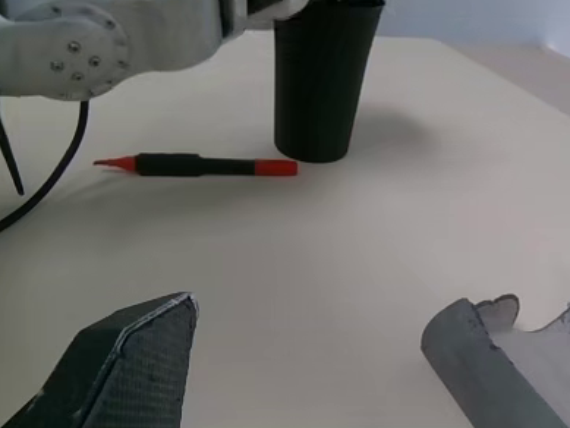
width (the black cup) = 6 centimeters
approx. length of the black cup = 12 centimeters
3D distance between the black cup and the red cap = 8 centimeters
